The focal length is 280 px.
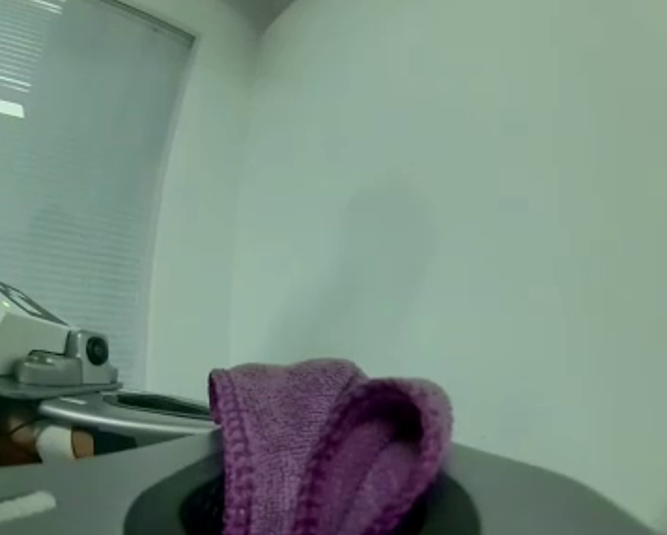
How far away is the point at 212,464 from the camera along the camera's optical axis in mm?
64

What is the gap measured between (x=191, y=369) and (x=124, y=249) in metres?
0.45

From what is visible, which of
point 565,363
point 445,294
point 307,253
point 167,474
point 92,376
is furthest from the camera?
point 307,253

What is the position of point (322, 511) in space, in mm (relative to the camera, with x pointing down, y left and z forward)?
(66, 2, 62)

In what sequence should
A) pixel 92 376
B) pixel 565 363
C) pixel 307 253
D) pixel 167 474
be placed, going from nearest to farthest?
1. pixel 167 474
2. pixel 92 376
3. pixel 565 363
4. pixel 307 253

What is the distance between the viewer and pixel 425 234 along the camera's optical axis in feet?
1.59

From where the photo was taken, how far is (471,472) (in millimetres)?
64

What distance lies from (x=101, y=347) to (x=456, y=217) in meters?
0.48

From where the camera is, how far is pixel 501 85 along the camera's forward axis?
0.42 m

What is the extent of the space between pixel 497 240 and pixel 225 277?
0.82 metres

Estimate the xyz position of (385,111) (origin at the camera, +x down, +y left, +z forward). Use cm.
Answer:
(-34.8, -11.9, 59.2)

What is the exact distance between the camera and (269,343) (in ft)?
2.34

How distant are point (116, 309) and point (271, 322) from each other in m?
0.52

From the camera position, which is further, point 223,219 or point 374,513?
point 223,219

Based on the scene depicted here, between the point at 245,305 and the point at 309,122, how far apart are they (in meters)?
0.57

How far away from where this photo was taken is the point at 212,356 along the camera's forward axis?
85.5cm

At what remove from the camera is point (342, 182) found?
0.64 meters

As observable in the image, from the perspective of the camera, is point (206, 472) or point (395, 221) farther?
point (395, 221)

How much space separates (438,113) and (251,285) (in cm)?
64.6

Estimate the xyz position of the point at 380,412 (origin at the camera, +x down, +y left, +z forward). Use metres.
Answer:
(0.044, -0.015, 0.080)

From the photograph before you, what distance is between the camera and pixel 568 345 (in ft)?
1.00

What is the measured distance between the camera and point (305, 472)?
2.70 inches
